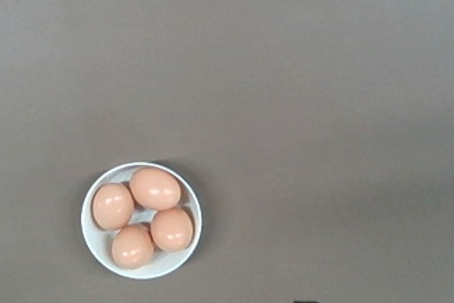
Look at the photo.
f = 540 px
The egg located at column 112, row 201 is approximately 40 millimeters in width.
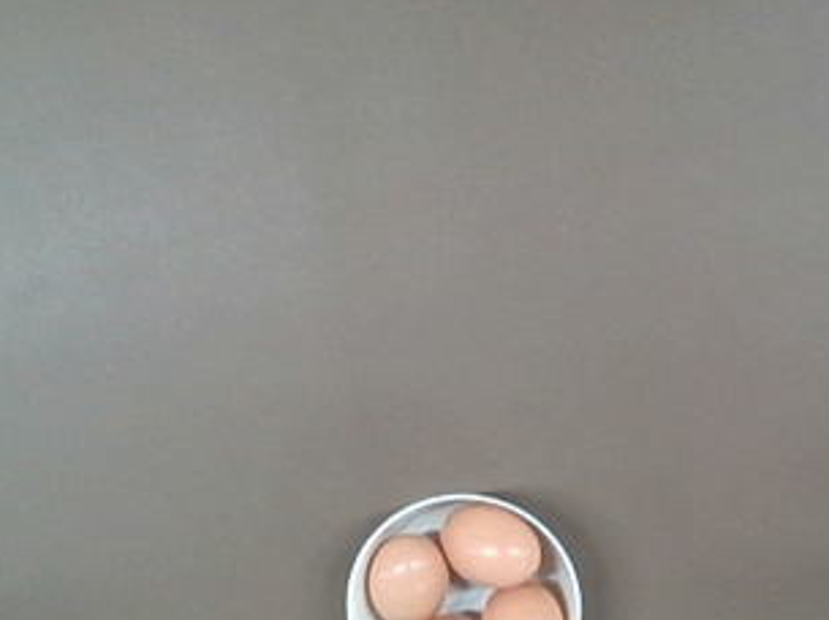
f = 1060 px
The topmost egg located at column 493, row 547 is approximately 50 millimeters in width.
